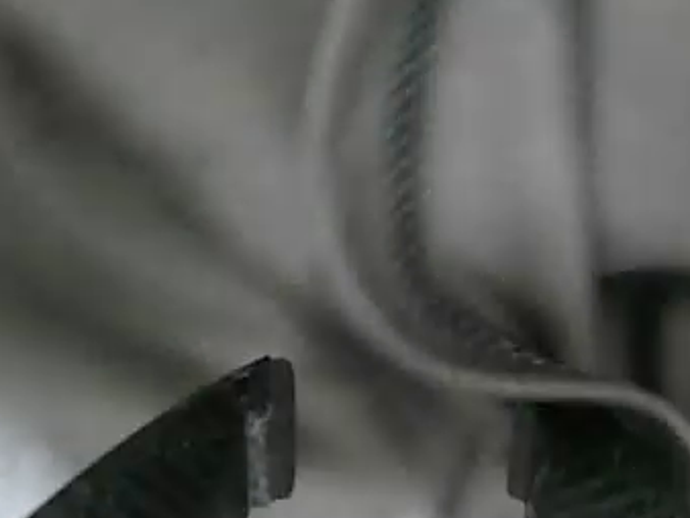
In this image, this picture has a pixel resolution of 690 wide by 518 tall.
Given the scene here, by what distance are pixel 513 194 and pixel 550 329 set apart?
0.022 m

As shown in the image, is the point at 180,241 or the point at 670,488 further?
the point at 180,241

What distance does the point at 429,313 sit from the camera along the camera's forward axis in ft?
0.454

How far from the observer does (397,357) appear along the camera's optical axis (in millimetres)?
142

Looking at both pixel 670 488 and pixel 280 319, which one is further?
pixel 280 319

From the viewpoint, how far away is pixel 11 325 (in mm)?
141

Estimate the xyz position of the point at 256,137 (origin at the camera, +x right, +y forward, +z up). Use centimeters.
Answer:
(-1.2, 12.7, 1.7)

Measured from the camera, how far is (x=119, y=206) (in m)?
0.134

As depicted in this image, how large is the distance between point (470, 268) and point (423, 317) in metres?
0.010

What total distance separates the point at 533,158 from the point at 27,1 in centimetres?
7.1

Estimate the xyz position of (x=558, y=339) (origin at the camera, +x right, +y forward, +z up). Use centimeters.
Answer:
(3.2, 13.9, -1.2)

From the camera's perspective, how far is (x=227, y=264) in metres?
0.137

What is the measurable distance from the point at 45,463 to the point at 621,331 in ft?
0.314

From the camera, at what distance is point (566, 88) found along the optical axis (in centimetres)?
12.5

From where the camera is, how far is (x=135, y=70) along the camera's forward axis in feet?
0.406

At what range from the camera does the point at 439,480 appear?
0.502 feet

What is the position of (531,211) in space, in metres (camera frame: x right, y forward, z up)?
(0.027, 0.132, 0.007)

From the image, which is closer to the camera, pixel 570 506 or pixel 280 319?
pixel 570 506

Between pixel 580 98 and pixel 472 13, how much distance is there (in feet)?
0.062

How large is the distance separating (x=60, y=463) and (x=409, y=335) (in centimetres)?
6.3

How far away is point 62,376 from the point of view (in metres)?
0.144
